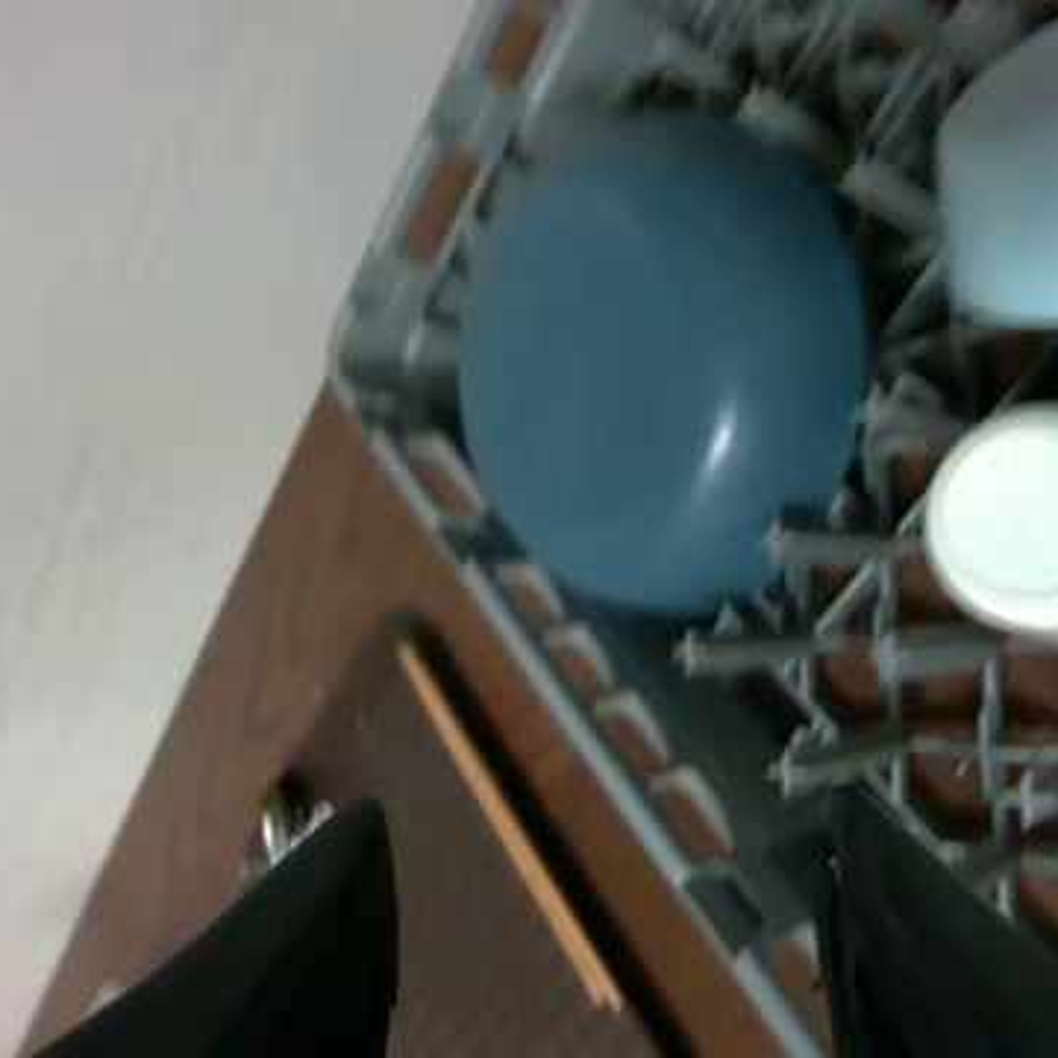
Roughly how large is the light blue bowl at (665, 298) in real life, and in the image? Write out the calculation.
Physical size ≈ 17.8 cm
Opposite edges: (664, 119), (664, 609)
Apparent size = 609 - 119 = 490 px
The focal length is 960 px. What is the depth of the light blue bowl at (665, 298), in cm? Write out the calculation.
Depth = focal length · physical size / apparent size = 960 · 17.8 / 490 = 34.9 cm
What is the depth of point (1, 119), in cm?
47.5
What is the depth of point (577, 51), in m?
0.448
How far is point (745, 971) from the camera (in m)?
0.308
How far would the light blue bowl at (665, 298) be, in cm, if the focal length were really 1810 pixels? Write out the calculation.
Depth = focal length · physical size / apparent size = 1810 · 17.8 / 490 = 65.8 cm
